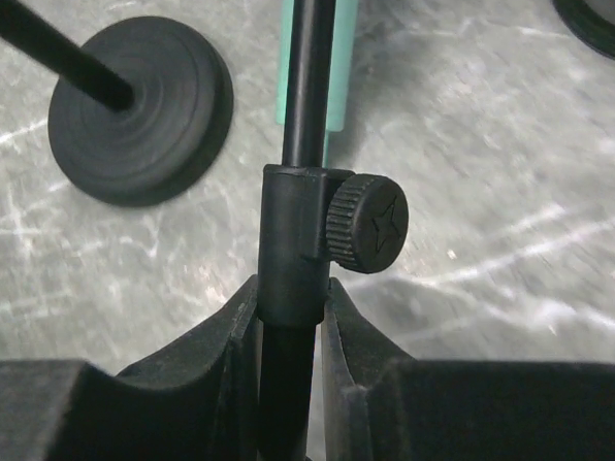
Question: The spot at 261,456 is how far from the camera?
Answer: ~0.116 m

Question: The spot at 401,102 is how far from the camera?
Answer: ~0.221 m

Question: The spot at 246,180 is how far from the camera?
Answer: ~0.234 m

Question: The spot at 76,343 is how far from the camera?
Answer: ~0.243 m

Question: The spot at 297,176 is how far from the camera?
Answer: ~0.104 m

Question: The spot at 65,124 is how far from the camera?
Answer: ~0.248 m

